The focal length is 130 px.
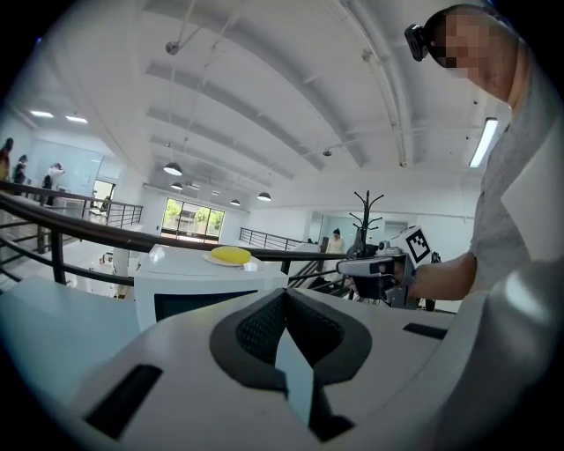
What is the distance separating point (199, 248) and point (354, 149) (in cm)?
395.3

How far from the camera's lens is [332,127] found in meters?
2.335

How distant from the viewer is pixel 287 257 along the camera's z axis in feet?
3.303

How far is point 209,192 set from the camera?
19.278ft

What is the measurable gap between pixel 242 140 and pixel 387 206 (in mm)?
4748

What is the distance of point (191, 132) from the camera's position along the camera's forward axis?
2949mm

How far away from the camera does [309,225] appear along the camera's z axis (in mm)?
5151

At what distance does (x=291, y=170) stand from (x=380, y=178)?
3.277m

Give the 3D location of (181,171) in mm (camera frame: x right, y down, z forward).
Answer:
(-2690, -1397, 2839)

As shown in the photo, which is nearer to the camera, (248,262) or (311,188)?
(248,262)

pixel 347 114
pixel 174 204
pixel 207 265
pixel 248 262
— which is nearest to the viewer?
pixel 207 265

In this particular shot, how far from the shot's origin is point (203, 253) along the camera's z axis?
0.476 metres

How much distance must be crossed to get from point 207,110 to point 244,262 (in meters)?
3.979

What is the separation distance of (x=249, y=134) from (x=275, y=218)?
11.562ft

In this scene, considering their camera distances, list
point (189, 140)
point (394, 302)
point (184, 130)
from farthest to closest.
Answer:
point (189, 140), point (184, 130), point (394, 302)

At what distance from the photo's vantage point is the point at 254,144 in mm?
3852

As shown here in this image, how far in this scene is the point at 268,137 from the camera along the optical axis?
340.3 centimetres

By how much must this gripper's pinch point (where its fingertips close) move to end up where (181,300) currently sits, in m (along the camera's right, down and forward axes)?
(-0.247, 0.124, 0.129)

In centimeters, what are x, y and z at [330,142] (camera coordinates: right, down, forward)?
(121.2, -218.4, 309.7)

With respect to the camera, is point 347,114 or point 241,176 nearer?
point 347,114

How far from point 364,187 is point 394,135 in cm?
198.3

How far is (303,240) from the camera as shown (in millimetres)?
5054

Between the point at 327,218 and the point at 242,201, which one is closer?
the point at 327,218

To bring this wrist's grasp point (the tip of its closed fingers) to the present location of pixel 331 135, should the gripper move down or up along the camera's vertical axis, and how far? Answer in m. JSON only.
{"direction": "up", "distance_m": 2.233}

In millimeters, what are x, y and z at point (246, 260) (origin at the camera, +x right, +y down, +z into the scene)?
(-131, 123, 442)

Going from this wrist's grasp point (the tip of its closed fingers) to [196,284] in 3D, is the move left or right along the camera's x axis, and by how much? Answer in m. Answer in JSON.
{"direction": "left", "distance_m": 0.212}

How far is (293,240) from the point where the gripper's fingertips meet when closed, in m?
5.070
